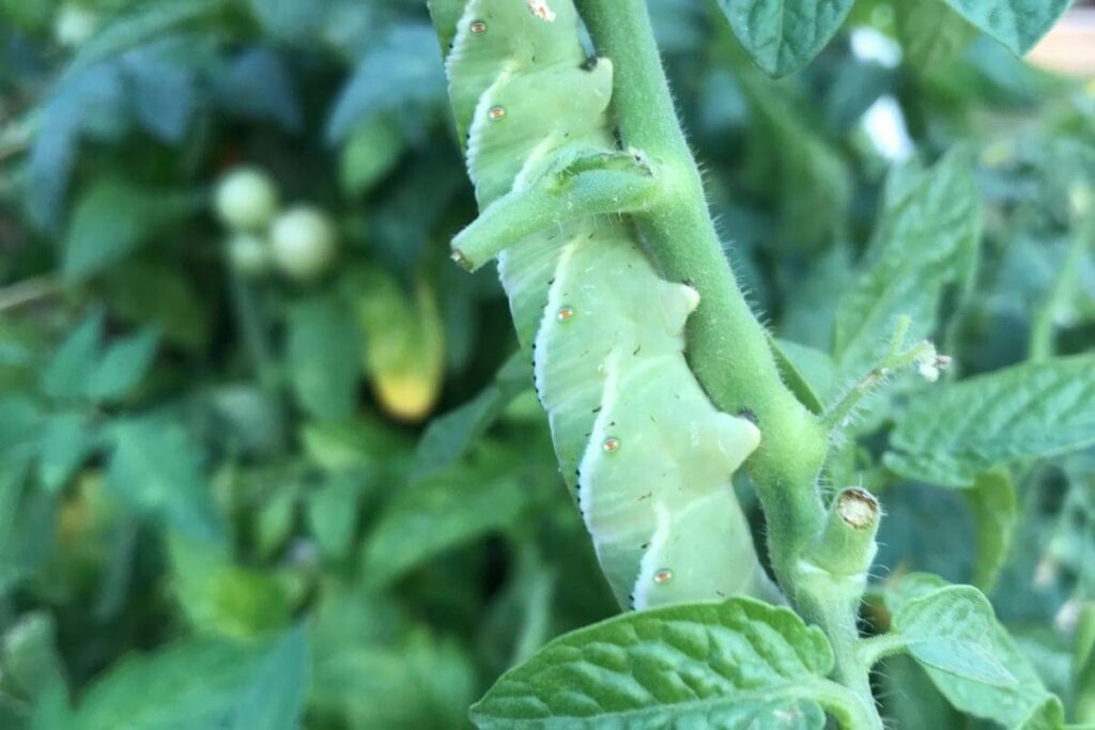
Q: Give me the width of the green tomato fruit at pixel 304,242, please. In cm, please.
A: 2.1 centimetres or so.
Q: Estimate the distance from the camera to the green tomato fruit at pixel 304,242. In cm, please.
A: Maybe 41.1 centimetres.
